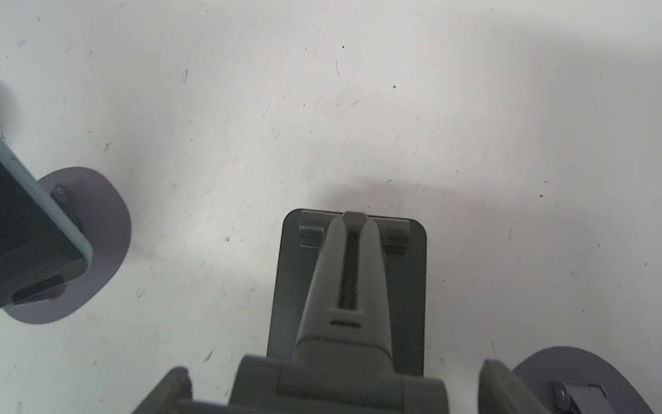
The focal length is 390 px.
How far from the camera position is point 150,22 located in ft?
0.897

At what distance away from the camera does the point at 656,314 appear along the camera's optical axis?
0.684ft

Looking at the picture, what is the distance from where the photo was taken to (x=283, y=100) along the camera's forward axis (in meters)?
0.250

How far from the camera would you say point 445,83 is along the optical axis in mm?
252

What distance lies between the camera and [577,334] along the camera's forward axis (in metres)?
0.207

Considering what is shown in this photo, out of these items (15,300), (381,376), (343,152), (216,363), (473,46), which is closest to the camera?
(381,376)

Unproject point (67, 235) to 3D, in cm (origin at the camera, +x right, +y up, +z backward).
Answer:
(-11.3, -1.1, -16.2)

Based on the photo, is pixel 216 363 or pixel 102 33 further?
pixel 102 33

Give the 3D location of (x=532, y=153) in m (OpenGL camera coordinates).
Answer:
(0.124, 0.032, -0.237)

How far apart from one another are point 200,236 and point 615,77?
0.284m

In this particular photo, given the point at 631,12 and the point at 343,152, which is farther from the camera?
the point at 631,12

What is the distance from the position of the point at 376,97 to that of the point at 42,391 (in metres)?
0.245

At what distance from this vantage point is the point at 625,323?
0.208 metres

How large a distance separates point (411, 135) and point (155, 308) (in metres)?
0.179

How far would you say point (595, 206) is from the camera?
22.6 cm

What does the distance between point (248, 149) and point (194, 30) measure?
10.4cm

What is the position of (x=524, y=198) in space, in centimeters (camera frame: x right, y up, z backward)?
(11.4, 0.6, -22.8)

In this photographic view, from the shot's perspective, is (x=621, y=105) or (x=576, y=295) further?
(x=621, y=105)

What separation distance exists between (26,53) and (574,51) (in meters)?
0.391

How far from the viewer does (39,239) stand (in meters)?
0.156

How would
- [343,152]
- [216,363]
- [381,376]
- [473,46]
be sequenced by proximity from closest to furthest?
[381,376]
[216,363]
[343,152]
[473,46]

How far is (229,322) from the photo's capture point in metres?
0.211

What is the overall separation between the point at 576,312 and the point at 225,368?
0.186m
